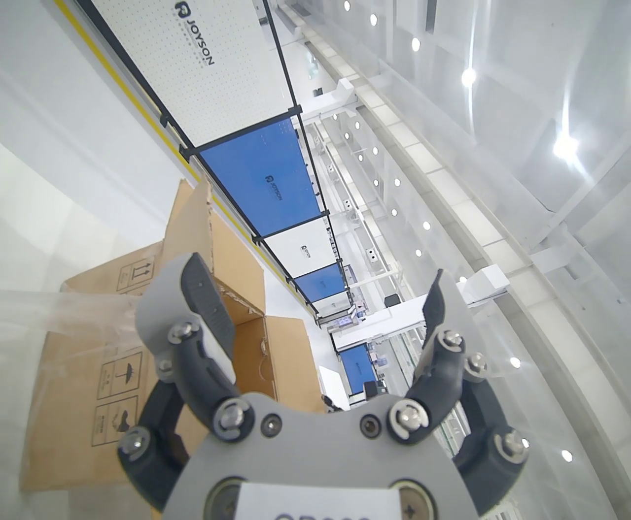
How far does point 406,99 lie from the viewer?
27.652 feet

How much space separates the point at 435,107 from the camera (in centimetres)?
748.0

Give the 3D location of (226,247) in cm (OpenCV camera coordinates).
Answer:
(-17.4, -2.3, 42.5)

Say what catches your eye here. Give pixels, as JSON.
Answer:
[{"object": "box", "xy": [69, 375]}]

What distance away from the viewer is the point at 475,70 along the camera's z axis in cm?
560.9

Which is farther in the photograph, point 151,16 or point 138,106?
point 138,106

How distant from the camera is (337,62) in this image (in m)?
9.688

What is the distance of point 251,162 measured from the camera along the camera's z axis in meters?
2.525

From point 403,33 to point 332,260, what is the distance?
8.023m

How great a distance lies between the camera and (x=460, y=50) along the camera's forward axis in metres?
5.710

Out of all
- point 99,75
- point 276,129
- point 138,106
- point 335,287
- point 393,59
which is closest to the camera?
point 99,75

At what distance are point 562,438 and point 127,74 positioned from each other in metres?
11.536

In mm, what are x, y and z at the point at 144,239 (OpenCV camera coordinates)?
(-1048, -124, 1350)

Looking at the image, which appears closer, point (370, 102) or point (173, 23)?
point (173, 23)

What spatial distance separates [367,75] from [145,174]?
10916 mm

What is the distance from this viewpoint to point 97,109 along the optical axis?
1287mm

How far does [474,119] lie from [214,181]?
295.12 inches

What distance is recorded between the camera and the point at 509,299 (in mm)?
6974
